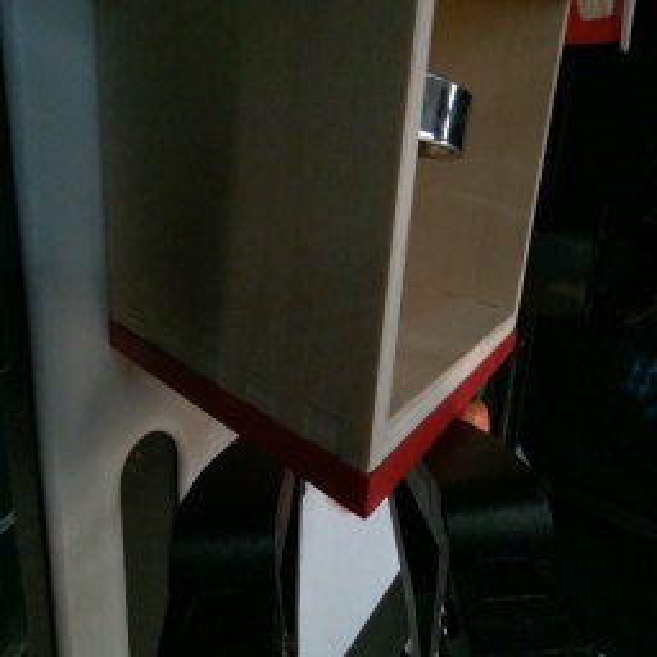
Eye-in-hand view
Prompt: How far back from the surface at (291, 237) is the surface at (519, 157) along the optical axis (cm)? No need to be exact.
Response: 6

Prompt: Find the depth of the surface at (216, 571). [cm] No need to be exact.
Response: 7

Prompt: How far into the scene is the surface at (540, 532), counting from the camera (cm)? No need to be exact.
Response: 7

Prompt: Between the surface at (216, 571) and the surface at (188, 134), how far is it (cm)? No need to be exact.
Response: 6

